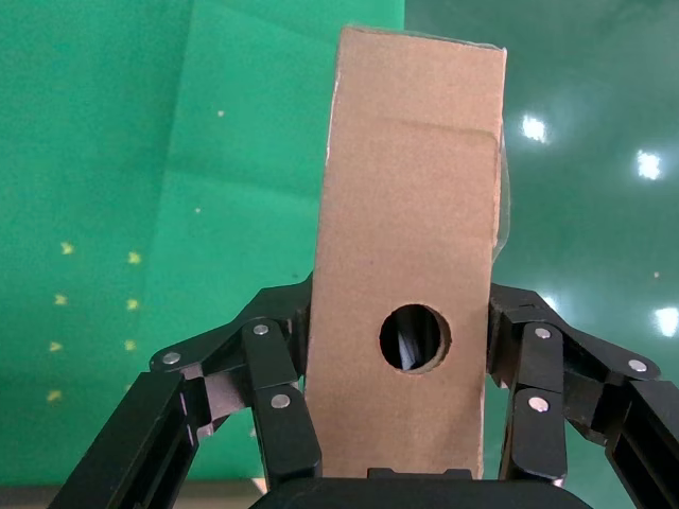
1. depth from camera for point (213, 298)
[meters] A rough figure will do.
Roughly 0.59 meters.
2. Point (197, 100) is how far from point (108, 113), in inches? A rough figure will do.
approx 4 inches
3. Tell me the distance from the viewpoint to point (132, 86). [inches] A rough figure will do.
Somewhere near 24 inches.
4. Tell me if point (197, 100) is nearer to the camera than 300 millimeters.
no
